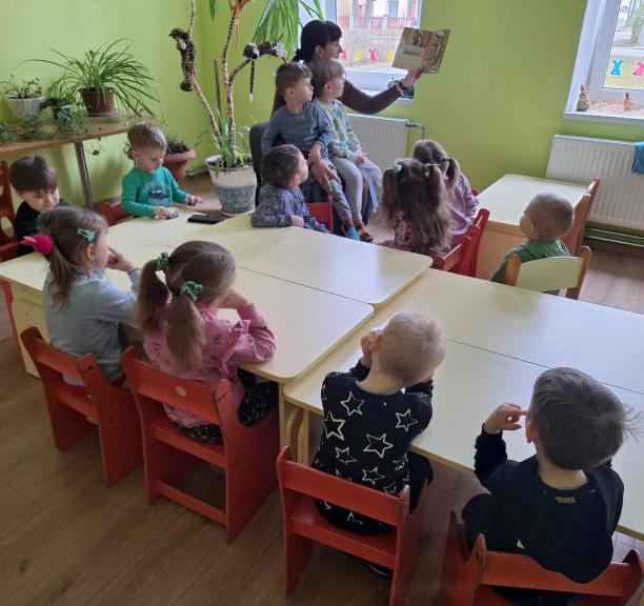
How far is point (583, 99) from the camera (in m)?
3.725
